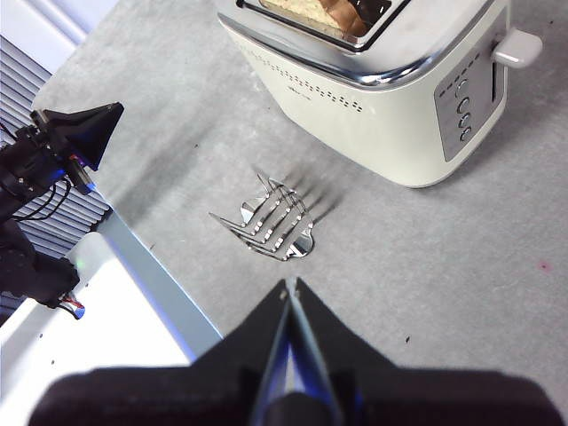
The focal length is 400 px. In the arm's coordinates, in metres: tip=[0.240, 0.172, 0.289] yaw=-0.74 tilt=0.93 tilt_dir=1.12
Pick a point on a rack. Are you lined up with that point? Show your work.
Rack: at (271, 223)
Spot straight below the gripper: (400, 391)
Error right in the image ≈ -0.127 m
Error up in the image ≈ 0.186 m
Image right, in the arm's axes = (cos(yaw), sin(yaw)) = (cos(-0.74), sin(-0.74)) = (0.738, -0.674)
Image up, in the arm's axes = (-sin(yaw), cos(yaw)) = (0.674, 0.738)
Move = error right × image right + error up × image up = -0.127 × (0.738, -0.674) + 0.186 × (0.674, 0.738) = (0.032, 0.223) m
Goal = tip + move = (0.240, 0.172) + (0.032, 0.223) = (0.272, 0.395) m
Distance to move = √(0.032² + 0.223²) = 0.225 m
Lined up (within 0.02 m)? 0.225 ≥ 0.02, so no
